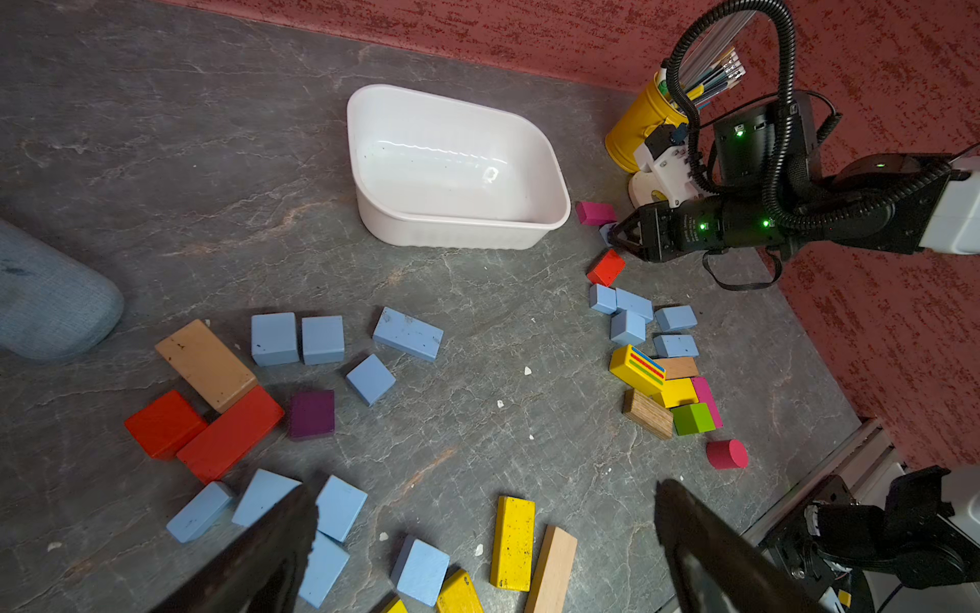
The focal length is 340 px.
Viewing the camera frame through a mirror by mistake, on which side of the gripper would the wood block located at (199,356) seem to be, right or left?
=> right
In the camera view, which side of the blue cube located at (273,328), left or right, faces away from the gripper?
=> left
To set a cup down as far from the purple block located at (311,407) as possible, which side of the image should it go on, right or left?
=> right
